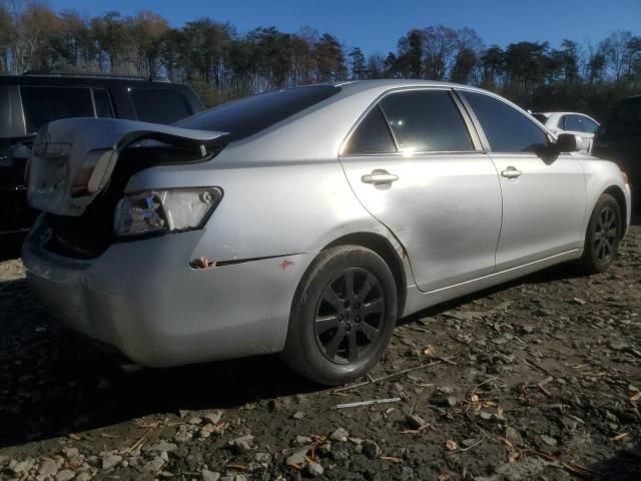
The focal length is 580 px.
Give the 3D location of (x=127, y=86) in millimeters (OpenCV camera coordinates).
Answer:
(-1961, -1563, 5918)

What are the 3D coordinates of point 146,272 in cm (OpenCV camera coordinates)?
(-66, 12, 221)

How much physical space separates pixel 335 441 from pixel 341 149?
4.45 feet

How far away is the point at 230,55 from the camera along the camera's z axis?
168 ft

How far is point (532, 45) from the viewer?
53.1 meters

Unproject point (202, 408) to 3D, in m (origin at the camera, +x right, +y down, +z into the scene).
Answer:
(-0.55, 0.78, 2.70)

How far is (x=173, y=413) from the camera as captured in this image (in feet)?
8.73

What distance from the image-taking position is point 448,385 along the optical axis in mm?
2891

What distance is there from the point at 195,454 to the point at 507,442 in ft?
4.15

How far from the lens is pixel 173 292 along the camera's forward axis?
2.25m

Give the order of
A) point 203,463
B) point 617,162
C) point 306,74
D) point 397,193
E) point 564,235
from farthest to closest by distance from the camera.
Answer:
point 306,74
point 617,162
point 564,235
point 397,193
point 203,463

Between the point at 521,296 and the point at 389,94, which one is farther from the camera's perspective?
the point at 521,296

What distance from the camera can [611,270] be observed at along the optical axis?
501 centimetres

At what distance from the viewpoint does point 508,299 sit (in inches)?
167

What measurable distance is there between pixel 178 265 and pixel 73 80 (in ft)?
13.7

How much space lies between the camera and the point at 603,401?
8.82 ft

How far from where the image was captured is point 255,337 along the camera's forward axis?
249 centimetres

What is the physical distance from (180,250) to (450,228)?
1.63 m

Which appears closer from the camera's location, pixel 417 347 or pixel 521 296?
pixel 417 347

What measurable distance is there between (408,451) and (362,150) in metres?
1.46

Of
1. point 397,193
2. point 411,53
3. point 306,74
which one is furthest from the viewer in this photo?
point 411,53

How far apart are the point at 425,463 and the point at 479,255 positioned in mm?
1600
